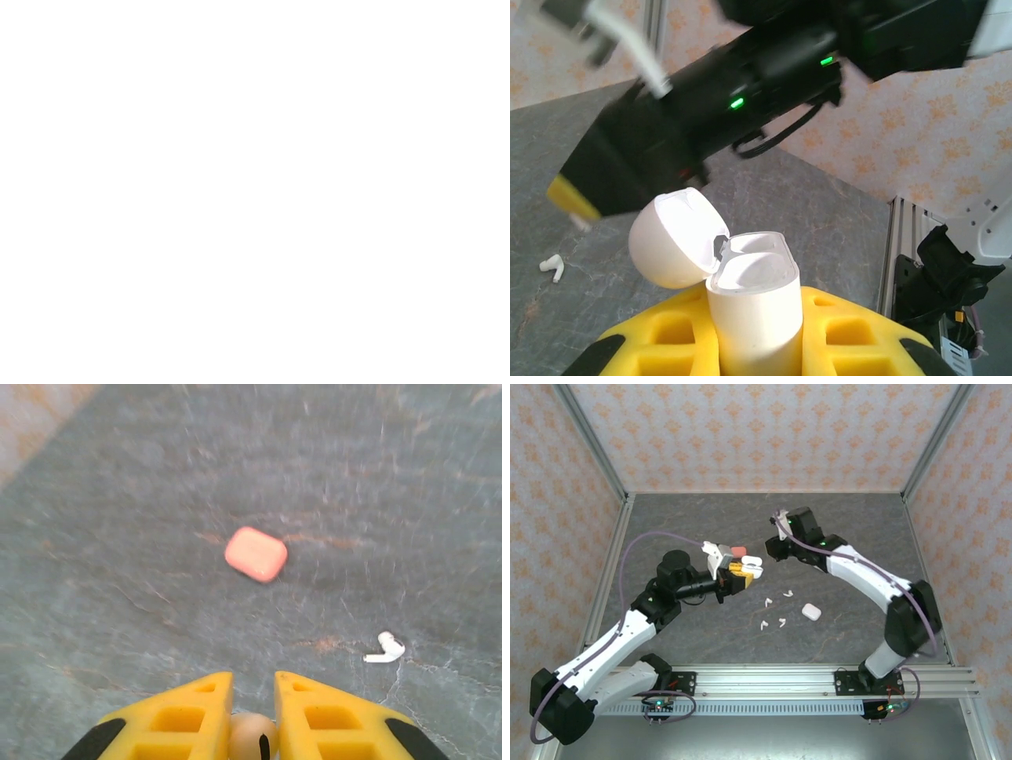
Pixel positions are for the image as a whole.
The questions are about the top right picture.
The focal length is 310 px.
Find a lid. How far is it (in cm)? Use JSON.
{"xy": [673, 238], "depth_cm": 6.0}
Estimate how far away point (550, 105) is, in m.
0.593
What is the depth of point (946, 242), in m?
0.398
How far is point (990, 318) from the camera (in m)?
0.517
